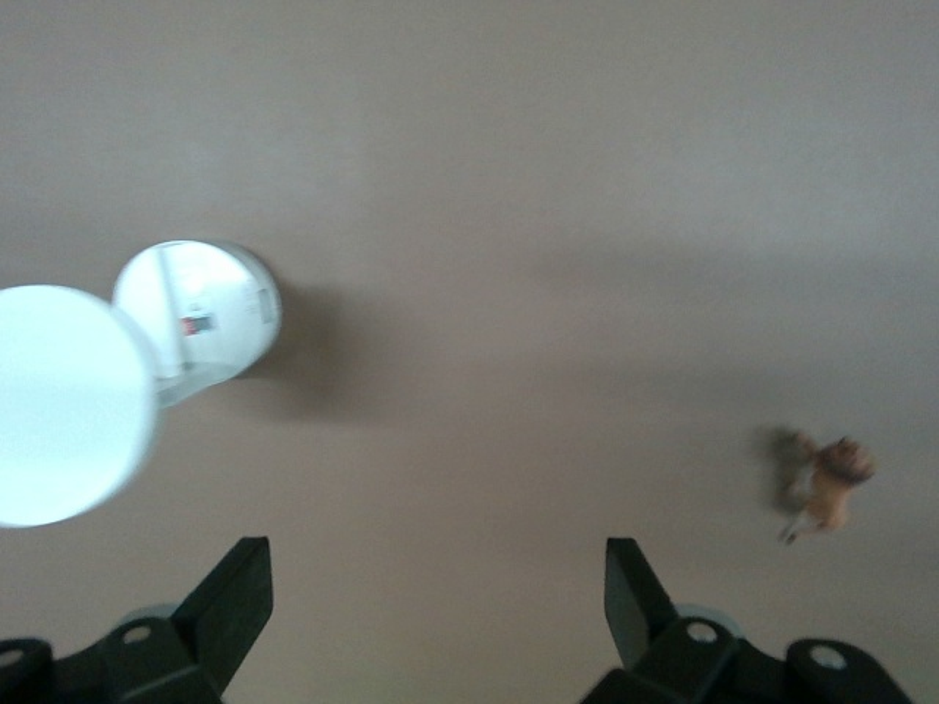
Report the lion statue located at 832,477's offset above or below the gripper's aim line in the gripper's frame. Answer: The up/down move of the end effector in its own frame that lines it up with the lion statue located at 832,477 is 66 mm down.
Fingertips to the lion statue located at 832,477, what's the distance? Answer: Around 447 mm to the lion statue located at 832,477.
